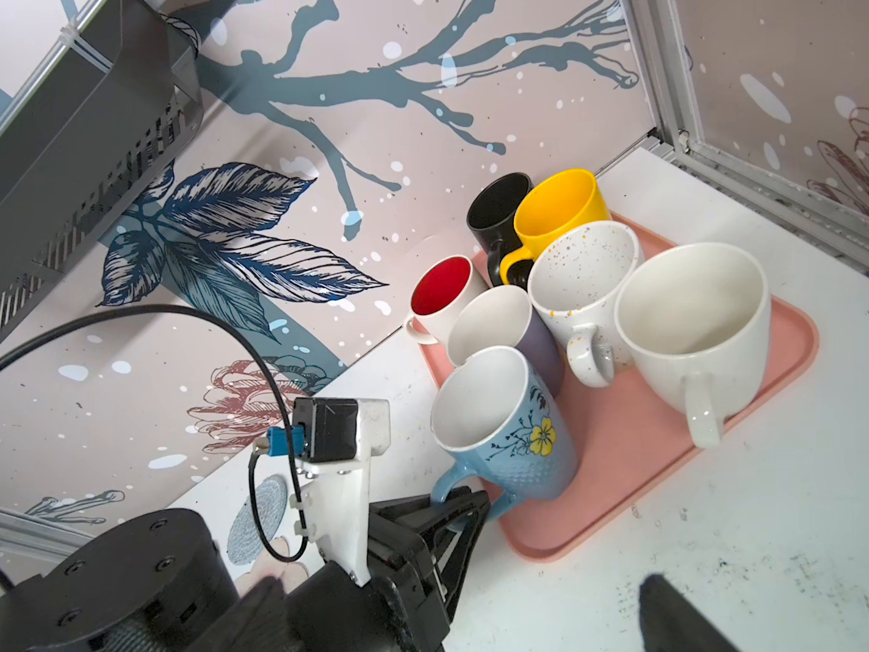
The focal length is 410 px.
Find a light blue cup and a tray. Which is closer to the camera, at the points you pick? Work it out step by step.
Light blue cup: at (522, 461), depth: about 27.3 cm
Tray: at (632, 438), depth: about 32.4 cm
Comparison: 27.3 < 32.4
Closer: light blue cup
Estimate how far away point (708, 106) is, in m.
0.47
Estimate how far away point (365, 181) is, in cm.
52.5
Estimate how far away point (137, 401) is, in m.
0.65
